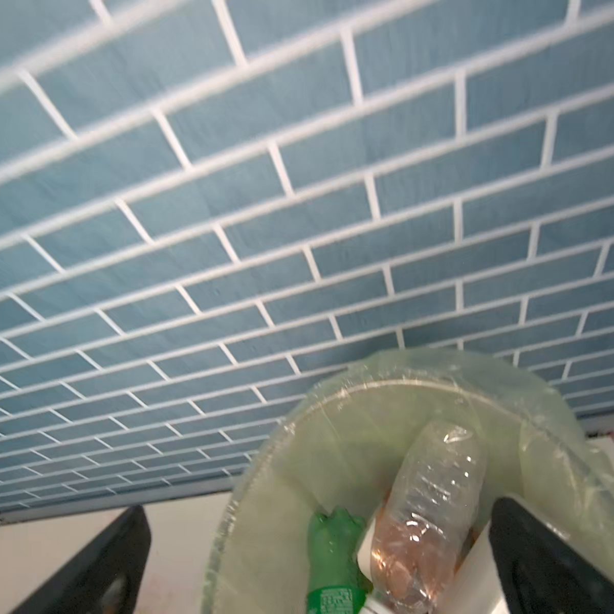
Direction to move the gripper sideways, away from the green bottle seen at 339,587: left.
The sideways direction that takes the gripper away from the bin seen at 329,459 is left.
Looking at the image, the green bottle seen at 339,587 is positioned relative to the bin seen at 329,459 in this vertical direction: down.
